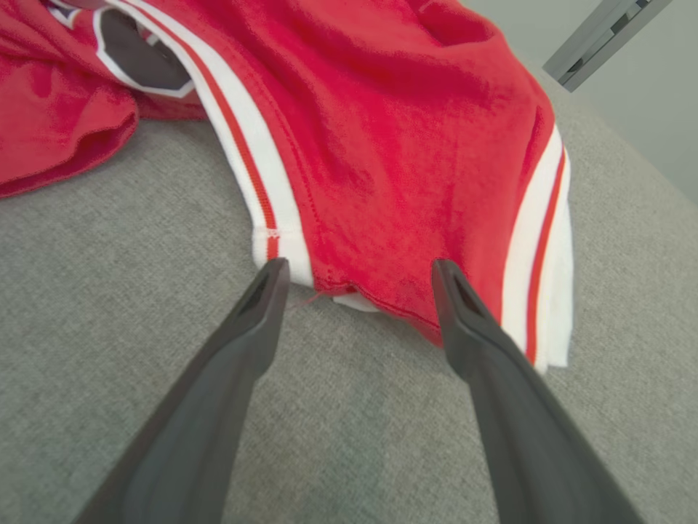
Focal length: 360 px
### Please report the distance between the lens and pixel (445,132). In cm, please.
12.1

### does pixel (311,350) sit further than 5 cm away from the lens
yes

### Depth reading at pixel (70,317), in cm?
10.3

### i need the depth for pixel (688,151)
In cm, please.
48.6

